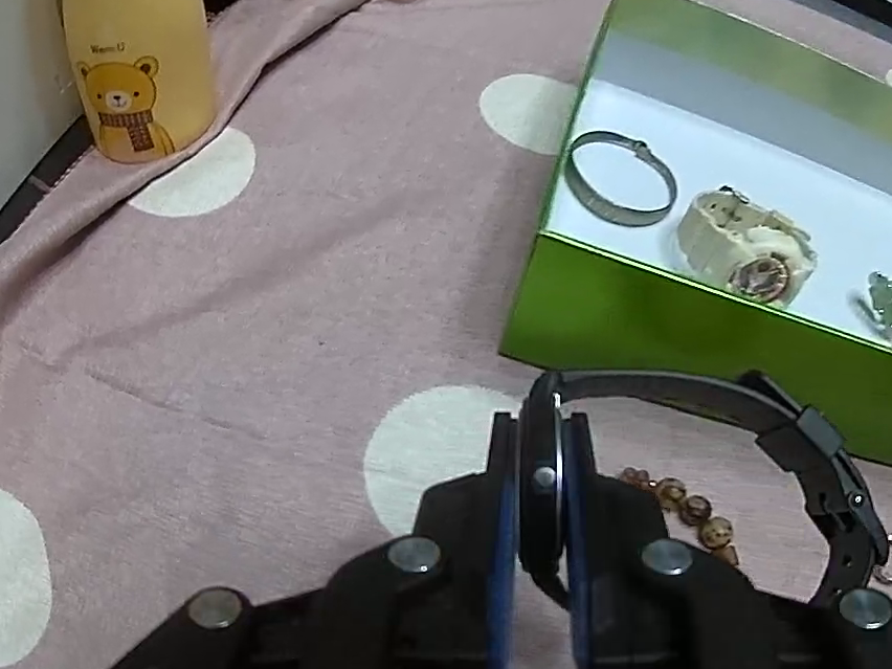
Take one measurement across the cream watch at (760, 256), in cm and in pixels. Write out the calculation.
Real size ≈ 6.2 cm
Edge pixels: (683, 217), (806, 280)
Apparent size = √((806 − 683)² + (280 − 217)²) = 138 px
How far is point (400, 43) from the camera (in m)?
0.363
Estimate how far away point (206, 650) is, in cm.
5.7
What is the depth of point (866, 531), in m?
0.100
